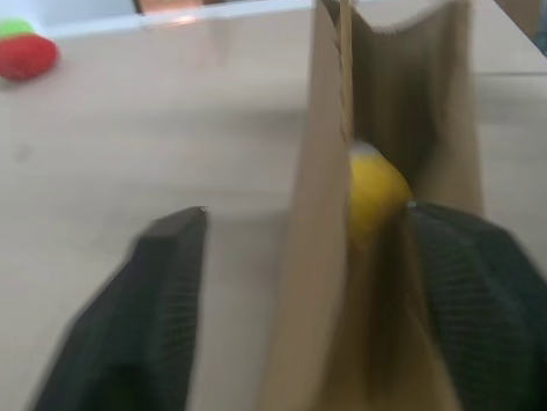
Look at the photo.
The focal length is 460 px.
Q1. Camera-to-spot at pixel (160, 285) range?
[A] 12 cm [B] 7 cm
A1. B

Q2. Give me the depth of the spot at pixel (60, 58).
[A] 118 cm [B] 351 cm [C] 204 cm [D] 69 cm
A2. D

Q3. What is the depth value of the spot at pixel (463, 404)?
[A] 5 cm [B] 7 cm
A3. B

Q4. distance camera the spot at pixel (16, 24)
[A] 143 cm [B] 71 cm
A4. B

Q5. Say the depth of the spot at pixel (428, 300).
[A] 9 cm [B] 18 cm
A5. A

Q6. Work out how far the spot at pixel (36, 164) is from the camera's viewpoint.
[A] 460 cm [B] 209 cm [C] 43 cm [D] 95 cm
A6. C

